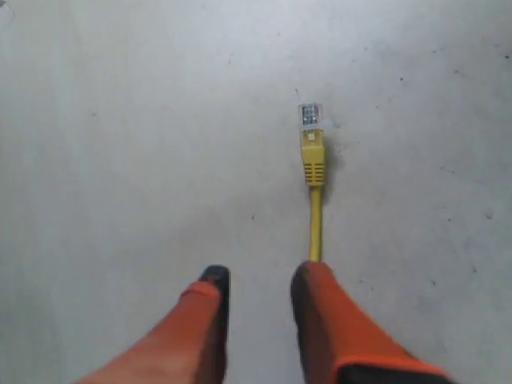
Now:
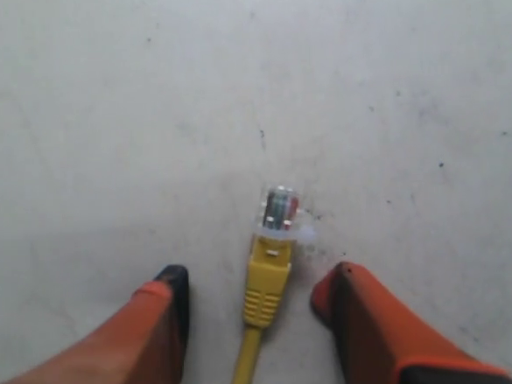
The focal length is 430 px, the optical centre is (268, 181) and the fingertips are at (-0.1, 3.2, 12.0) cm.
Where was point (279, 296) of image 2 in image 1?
[322, 164]
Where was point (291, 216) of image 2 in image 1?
[316, 115]
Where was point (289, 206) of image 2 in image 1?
[313, 110]
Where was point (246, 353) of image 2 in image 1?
[314, 207]
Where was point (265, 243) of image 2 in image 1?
[306, 133]
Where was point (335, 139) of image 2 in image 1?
[337, 81]
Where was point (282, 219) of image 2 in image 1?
[311, 117]
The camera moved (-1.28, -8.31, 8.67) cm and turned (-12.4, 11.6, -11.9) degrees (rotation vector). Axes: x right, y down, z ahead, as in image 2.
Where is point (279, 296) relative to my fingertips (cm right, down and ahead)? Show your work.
Match in image 1: (322, 164)
Lens distortion: small
Without the rotation = (322, 164) rotated by (12.4, -11.6, 11.9) degrees = (247, 72)
Disparity in y = 72 - 296 = -224 px
Pixels from centre = 72 - 181 = -109 px
Depth = (focal length * move down - pixels from centre * move ahead) / disparity = (430 * (-8.31) - (-109) * 8.67) / (-224) = (-3573.3 - (-945.03)) / (-224) = -2628.27 / (-224) = 11.7 cm
Right of the camera = (x - centre x) * depth / focal length = (279 - 268) * 11.7 / 430 = 0.3 cm
Down from the camera = (y - centre y) * depth / focal length = (296 - 181) * 11.7 / 430 = 3.1 cm
Offset = (right, down, depth) - fingertips = (0.3, 3.1, 11.7) - (-0.1, 3.2, 12.0) = (0.4, -0.1, -0.3) cm
Between the fingers? yes
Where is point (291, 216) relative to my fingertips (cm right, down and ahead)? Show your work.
Match in image 1: (316, 115)
Lens distortion: small
Without the rotation = (316, 115) rotated by (12.4, -11.6, 11.9) degrees = (252, 19)
Disparity in y = 19 - 216 = -197 px
Pixels from centre = 19 - 181 = -162 px
Depth = (focal length * move down - pixels from centre * move ahead) / disparity = (430 * (-8.31) - (-162) * 8.67) / (-197) = (-3573.3 - (-1404.54)) / (-197) = -2168.76 / (-197) = 11.0 cm
Right of the camera = (x - centre x) * depth / focal length = (291 - 268) * 11.0 / 430 = 0.6 cm
Down from the camera = (y - centre y) * depth / focal length = (216 - 181) * 11.0 / 430 = 0.9 cm
Offset = (right, down, depth) - fingertips = (0.6, 0.9, 11.0) - (-0.1, 3.2, 12.0) = (0.7, -2.3, -1.0) cm
Between the fingers? no
